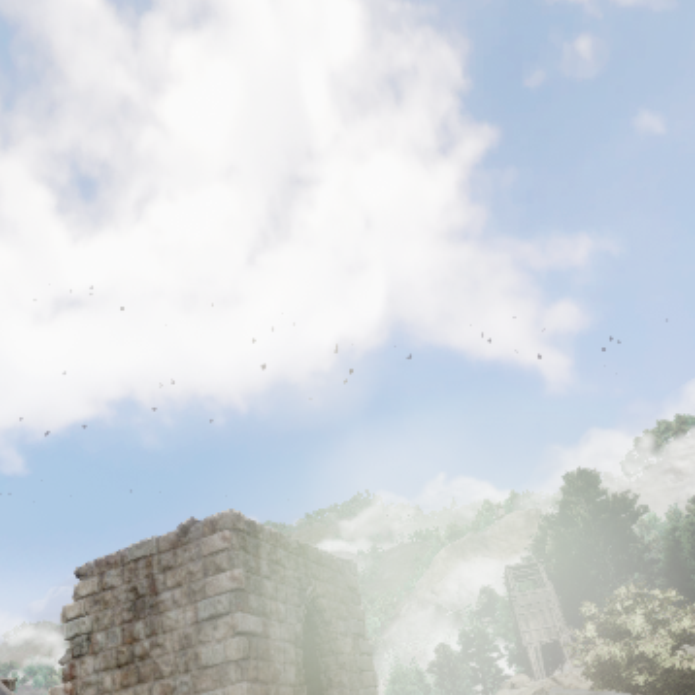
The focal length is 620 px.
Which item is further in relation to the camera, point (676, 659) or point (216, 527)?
point (676, 659)

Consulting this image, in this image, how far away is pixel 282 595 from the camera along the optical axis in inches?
504

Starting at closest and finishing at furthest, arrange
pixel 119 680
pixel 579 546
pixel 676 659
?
pixel 119 680, pixel 676 659, pixel 579 546

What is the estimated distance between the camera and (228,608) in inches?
444

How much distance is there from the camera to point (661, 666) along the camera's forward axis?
24.7 m

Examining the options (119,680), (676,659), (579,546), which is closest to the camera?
(119,680)

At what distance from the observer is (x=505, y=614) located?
217 ft

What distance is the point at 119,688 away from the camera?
11.5 meters

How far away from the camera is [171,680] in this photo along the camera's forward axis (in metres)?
11.1

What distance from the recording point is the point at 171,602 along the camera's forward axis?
39.2 feet

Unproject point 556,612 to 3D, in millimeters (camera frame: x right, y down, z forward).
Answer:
(16101, 20953, 45471)

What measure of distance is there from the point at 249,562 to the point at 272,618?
4.13ft

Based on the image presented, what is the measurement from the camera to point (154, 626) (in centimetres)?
1185

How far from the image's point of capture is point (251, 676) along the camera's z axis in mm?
10678

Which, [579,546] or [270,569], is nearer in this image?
[270,569]

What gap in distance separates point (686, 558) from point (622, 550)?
7224 millimetres

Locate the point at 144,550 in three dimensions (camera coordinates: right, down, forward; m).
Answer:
(-4.35, 4.51, 12.85)

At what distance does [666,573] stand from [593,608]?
29.8 m

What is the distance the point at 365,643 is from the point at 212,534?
5.93m

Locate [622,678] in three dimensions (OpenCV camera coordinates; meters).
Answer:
(12.68, 15.55, 26.77)

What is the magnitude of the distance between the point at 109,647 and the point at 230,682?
3156 mm

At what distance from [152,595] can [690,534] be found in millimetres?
52487
